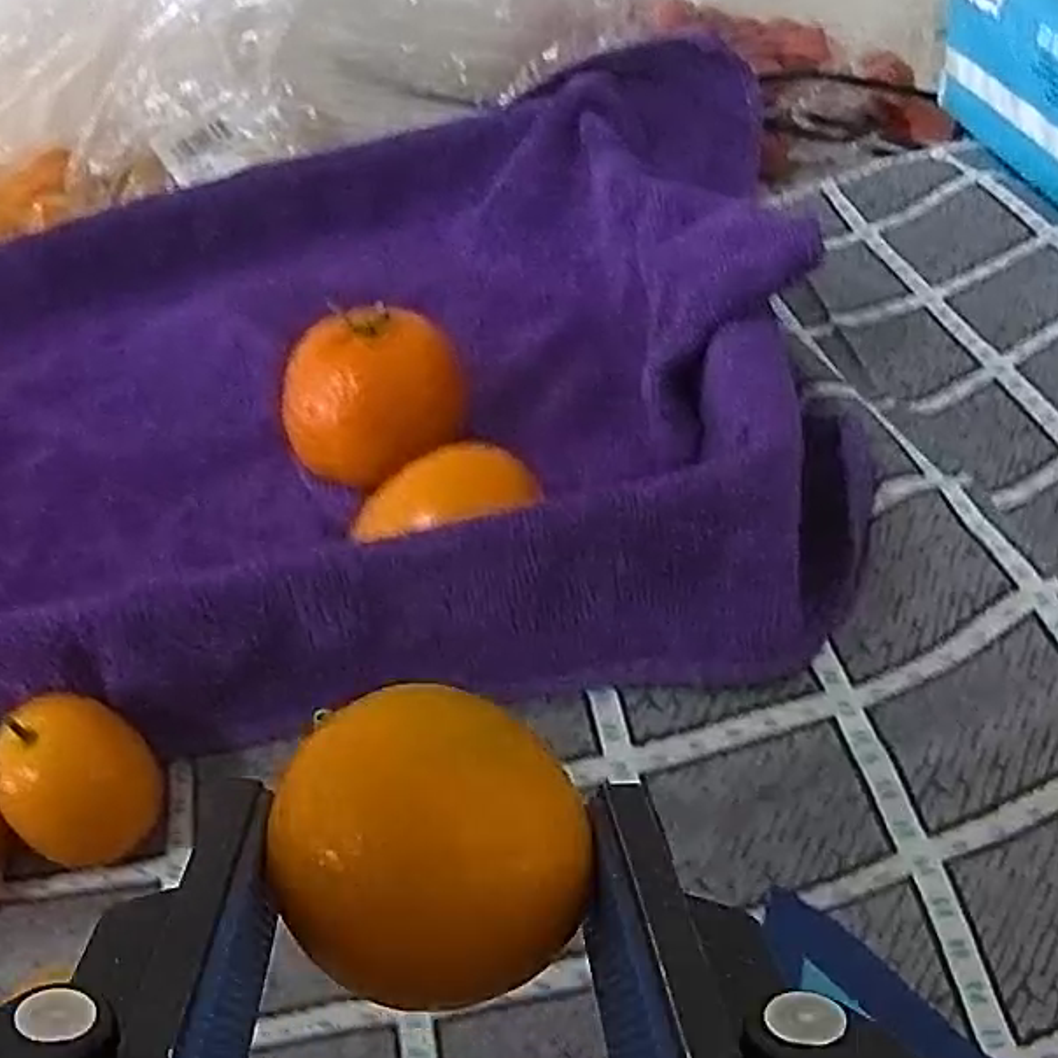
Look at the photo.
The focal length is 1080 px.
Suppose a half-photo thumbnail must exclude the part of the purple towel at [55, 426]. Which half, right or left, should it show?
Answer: Right.
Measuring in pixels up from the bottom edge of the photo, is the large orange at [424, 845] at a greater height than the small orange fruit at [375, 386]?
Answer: No.
